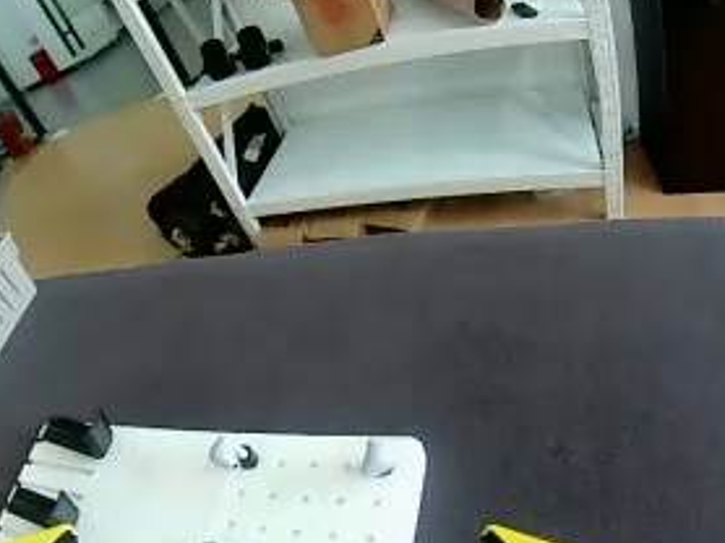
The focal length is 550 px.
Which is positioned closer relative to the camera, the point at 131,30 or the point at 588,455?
the point at 588,455

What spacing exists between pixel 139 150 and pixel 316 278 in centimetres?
281.8

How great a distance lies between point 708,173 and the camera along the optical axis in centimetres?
135.4

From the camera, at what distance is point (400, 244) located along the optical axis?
41.8 cm

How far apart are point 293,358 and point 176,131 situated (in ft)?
9.23

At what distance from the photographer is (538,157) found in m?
1.47

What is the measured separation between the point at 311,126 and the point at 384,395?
5.888ft

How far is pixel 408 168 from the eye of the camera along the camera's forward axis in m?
1.61

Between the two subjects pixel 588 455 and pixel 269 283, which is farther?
pixel 269 283

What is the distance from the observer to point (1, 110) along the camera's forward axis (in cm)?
359.1

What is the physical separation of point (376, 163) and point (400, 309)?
135.7 centimetres

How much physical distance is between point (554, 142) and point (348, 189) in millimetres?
622

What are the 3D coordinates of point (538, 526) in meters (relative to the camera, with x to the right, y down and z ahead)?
(0.088, 0.118, 0.236)

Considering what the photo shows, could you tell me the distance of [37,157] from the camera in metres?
3.63

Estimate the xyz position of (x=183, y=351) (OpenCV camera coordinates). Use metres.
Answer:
(-0.135, 0.059, 0.399)

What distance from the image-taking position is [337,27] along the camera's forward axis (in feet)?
4.00

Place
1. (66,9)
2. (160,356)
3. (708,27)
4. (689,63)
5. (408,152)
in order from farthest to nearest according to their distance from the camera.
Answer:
(66,9) > (408,152) > (689,63) > (708,27) > (160,356)

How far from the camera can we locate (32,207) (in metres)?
2.90

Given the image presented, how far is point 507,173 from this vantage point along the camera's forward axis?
145.4 centimetres

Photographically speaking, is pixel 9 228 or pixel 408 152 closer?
pixel 408 152

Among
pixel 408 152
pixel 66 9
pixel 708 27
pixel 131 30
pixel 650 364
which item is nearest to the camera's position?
pixel 650 364

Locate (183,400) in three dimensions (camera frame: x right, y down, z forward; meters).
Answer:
(-0.124, 0.089, 0.362)

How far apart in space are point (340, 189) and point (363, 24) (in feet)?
1.78
